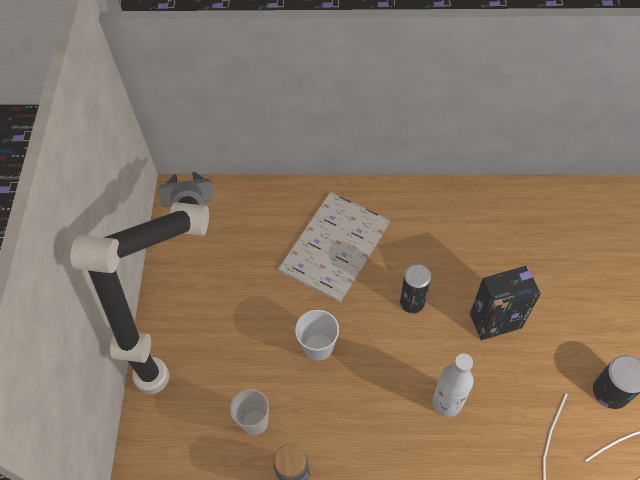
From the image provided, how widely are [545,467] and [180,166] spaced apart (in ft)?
3.36

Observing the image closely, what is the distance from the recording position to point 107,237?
1.15m

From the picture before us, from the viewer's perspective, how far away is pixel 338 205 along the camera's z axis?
5.540 feet

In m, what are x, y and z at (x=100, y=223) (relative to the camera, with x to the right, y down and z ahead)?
(-0.402, -0.030, 1.346)

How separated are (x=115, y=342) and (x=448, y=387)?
0.61 metres

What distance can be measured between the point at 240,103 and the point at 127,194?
29.9 centimetres

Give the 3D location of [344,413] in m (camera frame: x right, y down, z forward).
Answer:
(0.049, 0.345, 1.460)

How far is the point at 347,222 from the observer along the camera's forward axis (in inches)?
65.58

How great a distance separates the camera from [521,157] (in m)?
1.67

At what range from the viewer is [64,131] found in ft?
3.84

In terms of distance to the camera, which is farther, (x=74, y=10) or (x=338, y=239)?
(x=338, y=239)

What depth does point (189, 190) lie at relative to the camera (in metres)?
1.37

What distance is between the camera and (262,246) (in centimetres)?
165.2

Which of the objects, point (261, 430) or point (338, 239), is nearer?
point (261, 430)

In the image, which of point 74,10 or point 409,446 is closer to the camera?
point 74,10

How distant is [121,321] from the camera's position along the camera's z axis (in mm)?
1254

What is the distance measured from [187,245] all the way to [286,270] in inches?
9.34
